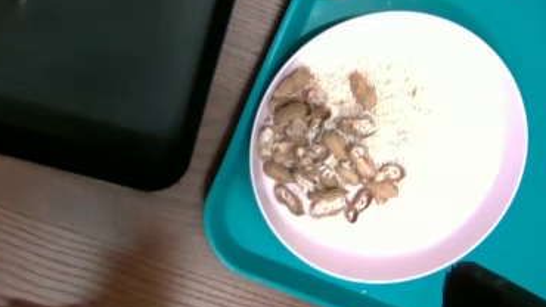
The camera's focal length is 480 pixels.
Question: Is the claw hovering to the right of the plate seen at x=449, y=115?
Answer: nope

Question: Does a forward move of 0.3 m take the gripper's fingertips past the plate seen at x=449, y=115?
Answer: yep

